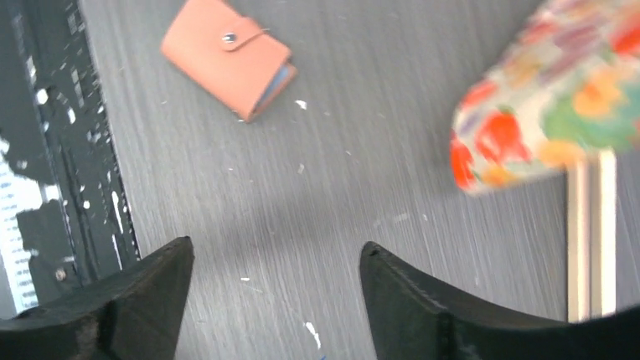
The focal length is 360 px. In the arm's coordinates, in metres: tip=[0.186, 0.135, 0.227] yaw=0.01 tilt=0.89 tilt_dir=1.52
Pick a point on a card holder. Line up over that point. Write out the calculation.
Card holder: at (219, 45)
Going straight down, the gripper lands at: (261, 227)
Error right in the picture ≈ -0.039 m
Error up in the picture ≈ 0.170 m
Picture right, in the arm's axes = (cos(yaw), sin(yaw)) = (cos(0.01), sin(0.01)) = (1.000, 0.010)
Picture up, in the arm's axes = (-sin(yaw), cos(yaw)) = (-0.010, 1.000)
Move = error right × picture right + error up × picture up = -0.039 × (1.000, 0.010) + 0.170 × (-0.010, 1.000) = (-0.041, 0.170) m
New position = tip + move = (0.186, 0.135) + (-0.041, 0.170) = (0.145, 0.305) m
Distance to move = √((-0.041)² + 0.170²) = 0.175 m
Lined up before the move (within 0.02 m)? 0.175 ≥ 0.02, so no
